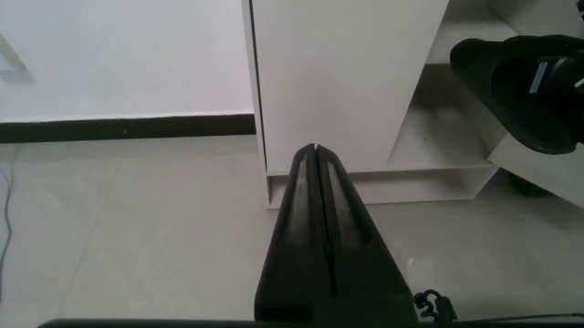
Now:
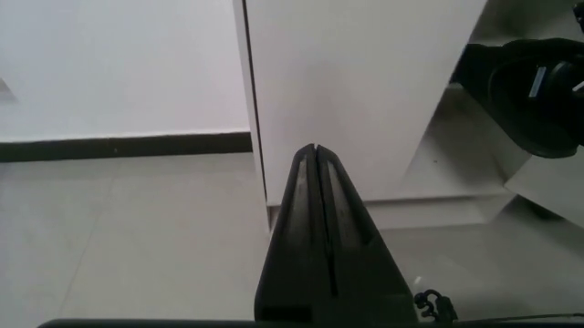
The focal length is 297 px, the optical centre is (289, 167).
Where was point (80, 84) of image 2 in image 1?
[94, 66]
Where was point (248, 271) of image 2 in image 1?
[250, 241]
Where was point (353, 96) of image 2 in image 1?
[347, 66]
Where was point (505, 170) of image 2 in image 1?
[489, 145]
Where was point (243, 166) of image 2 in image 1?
[245, 147]
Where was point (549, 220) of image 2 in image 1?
[531, 196]
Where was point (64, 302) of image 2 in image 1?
[78, 267]
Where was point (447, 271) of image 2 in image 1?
[435, 241]
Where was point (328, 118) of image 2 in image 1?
[324, 88]
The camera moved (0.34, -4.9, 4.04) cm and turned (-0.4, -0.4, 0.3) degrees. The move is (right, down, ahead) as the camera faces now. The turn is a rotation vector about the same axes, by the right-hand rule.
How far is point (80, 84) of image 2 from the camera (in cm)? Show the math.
Match in image 1: (94, 66)
Lens distortion: small
Without the rotation = (94, 66) rotated by (0.4, 0.4, -0.3) degrees = (96, 65)
Parallax in y = 65 - 84 = -19 px
Pixels from centre = 65 - 167 = -102 px
Depth = (focal length * move down - pixels from centre * move ahead) / parallax = (297 * (-4.9) - (-102) * 4.04) / (-19) = (-1455.3 - (-412.08)) / (-19) = -1043.22 / (-19) = 54.9 cm
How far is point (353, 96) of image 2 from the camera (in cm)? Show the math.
Match in image 1: (347, 66)
Lens distortion: small
Without the rotation = (347, 66) rotated by (0.4, 0.4, -0.3) degrees = (349, 63)
Parallax in y = 63 - 96 = -33 px
Pixels from centre = 63 - 167 = -104 px
Depth = (focal length * move down - pixels from centre * move ahead) / parallax = (297 * (-4.9) - (-104) * 4.04) / (-33) = (-1455.3 - (-420.16)) / (-33) = -1035.14 / (-33) = 31.4 cm
